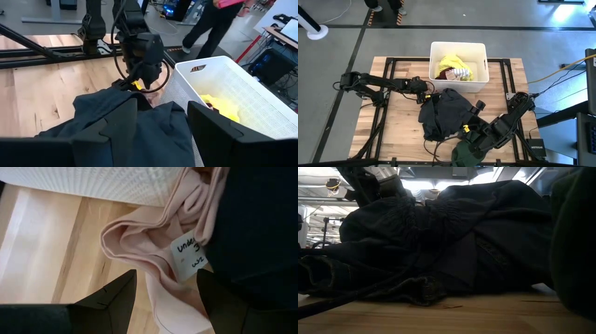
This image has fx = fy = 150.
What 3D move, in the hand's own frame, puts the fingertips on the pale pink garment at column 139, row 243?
2.0 centimeters to the left, 1.6 centimeters up, 3.5 centimeters forward
